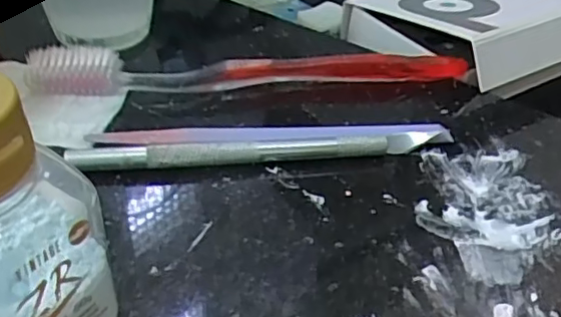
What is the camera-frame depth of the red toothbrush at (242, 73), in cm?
25.3
